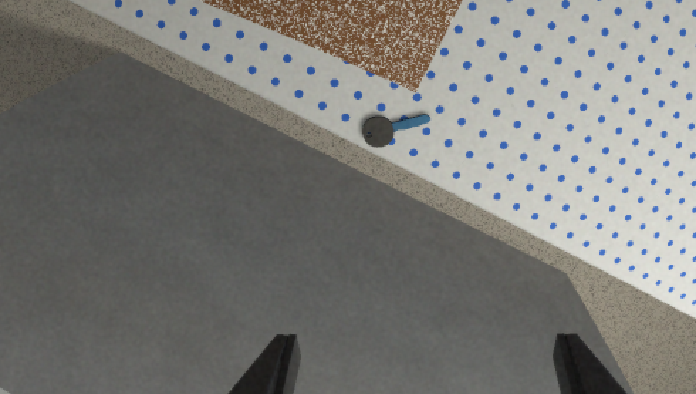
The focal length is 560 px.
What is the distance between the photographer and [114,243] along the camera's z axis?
56.9cm

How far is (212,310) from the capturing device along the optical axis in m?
0.56

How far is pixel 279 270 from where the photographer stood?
684mm

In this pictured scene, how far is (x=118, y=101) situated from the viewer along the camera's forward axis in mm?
845

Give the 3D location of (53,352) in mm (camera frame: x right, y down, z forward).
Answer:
(-248, 126, 413)

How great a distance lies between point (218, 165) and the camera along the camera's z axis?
2.745 feet

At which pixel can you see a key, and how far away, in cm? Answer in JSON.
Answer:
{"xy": [388, 128], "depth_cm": 40.0}

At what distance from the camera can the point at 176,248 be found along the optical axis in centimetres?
62.0

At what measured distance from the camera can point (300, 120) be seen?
3.511ft

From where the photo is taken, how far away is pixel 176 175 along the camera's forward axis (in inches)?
29.60

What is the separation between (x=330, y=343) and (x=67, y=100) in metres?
0.53

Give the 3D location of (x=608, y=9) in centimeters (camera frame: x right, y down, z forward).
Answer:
(18.5, -13.7, 35.9)
